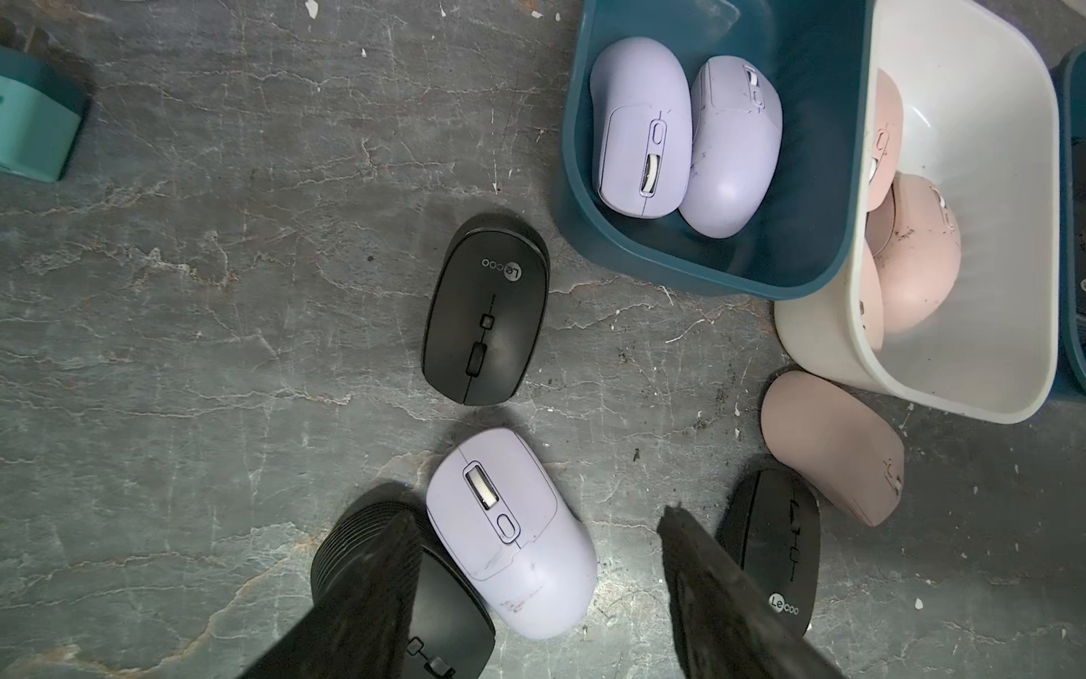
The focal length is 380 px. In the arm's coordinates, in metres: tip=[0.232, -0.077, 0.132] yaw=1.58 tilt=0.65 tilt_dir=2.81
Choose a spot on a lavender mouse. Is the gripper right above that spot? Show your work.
Lavender mouse: pixel (508, 532)
Spot straight below the gripper: (494, 461)
Gap right in the image ≈ 0.007 m
Gap up in the image ≈ -0.029 m
Image right, in the arm's axes = (cos(yaw), sin(yaw)) = (cos(1.58), sin(1.58)) = (-0.009, 1.000)
Image up, in the arm's axes = (-sin(yaw), cos(yaw)) = (-1.000, -0.009)
Move = gap right × image right + gap up × image up = 0.007 × (-0.009, 1.000) + (-0.029) × (-1.000, -0.009) = (0.029, 0.007) m
Goal = tip + move = (0.232, -0.077) + (0.029, 0.007) = (0.261, -0.070) m
Distance to move = √(0.029² + 0.007²) = 0.030 m
Lined up (within 0.02 m)? 0.030 ≥ 0.02, so no
